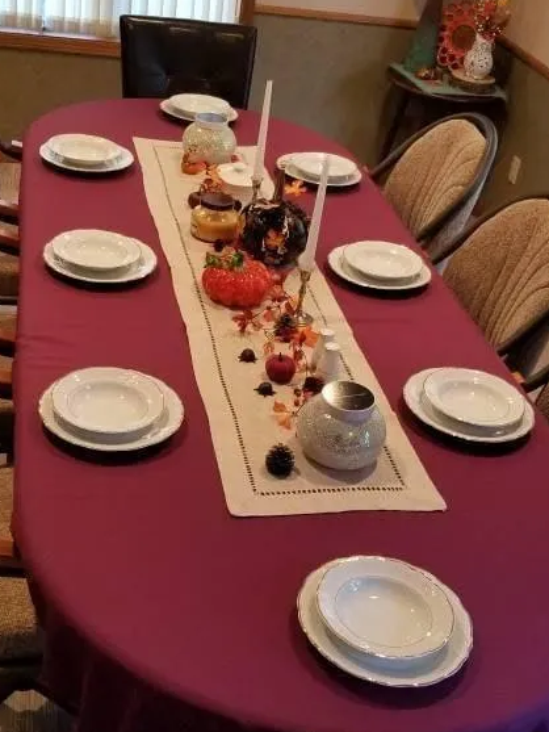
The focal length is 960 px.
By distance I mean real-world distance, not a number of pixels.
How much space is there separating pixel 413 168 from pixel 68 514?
1.90 metres

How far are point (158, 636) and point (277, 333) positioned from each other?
31.4 inches

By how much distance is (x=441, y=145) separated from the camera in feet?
9.35

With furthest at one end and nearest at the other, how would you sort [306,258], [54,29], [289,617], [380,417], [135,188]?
[54,29]
[135,188]
[306,258]
[380,417]
[289,617]

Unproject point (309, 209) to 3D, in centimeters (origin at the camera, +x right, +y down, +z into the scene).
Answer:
(9, -41, 249)

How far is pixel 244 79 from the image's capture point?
344 centimetres

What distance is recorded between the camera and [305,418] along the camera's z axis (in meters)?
1.51

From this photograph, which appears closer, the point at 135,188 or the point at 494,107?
the point at 135,188

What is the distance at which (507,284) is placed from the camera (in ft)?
7.67

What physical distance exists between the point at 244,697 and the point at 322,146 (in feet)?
6.74

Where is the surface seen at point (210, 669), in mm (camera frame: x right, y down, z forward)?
(-78, 370, 1165)

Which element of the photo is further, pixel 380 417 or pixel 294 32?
pixel 294 32

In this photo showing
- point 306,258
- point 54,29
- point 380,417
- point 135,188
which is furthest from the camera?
point 54,29

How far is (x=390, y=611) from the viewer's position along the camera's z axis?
1.27 meters

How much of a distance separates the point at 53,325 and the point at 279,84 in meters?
2.88

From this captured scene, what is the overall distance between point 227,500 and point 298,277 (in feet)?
2.67

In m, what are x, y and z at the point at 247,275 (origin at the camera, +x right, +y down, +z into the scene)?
(-0.05, -0.18, 1.93)

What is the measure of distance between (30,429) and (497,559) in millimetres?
748

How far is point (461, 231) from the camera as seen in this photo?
106 inches

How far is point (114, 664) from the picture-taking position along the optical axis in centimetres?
118

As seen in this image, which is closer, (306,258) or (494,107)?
(306,258)

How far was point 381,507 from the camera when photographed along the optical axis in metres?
1.46

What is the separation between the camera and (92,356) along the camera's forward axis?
5.69 feet
